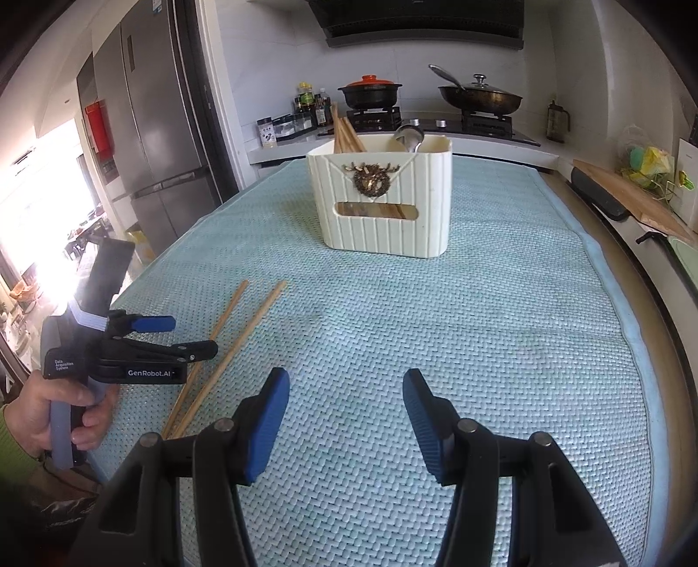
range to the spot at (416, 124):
70.9 centimetres
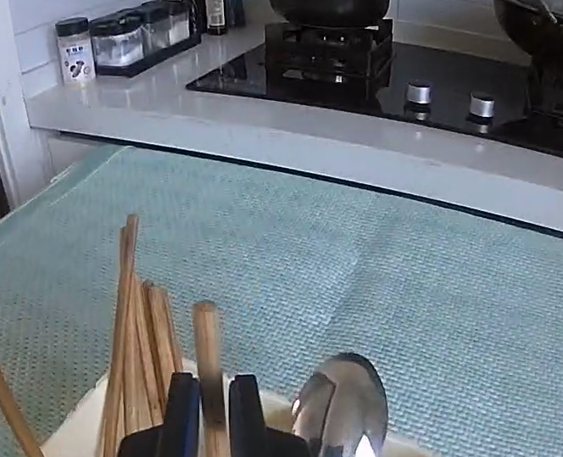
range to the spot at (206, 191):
60.0 centimetres
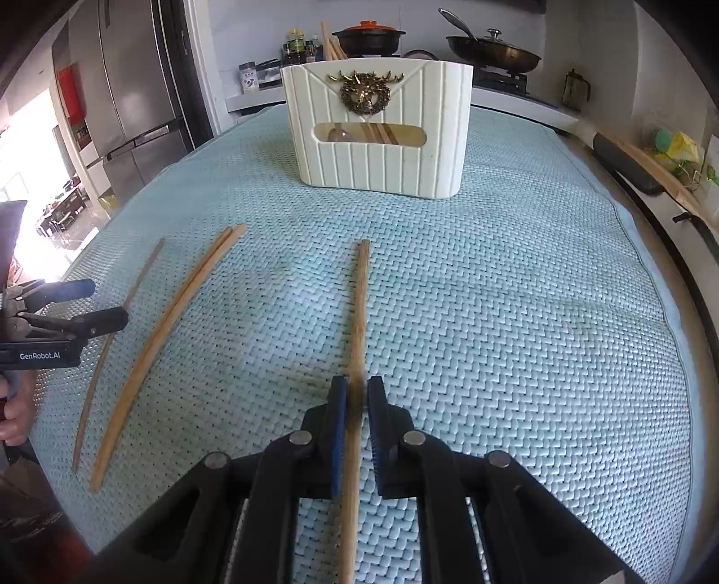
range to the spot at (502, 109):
46.9 centimetres
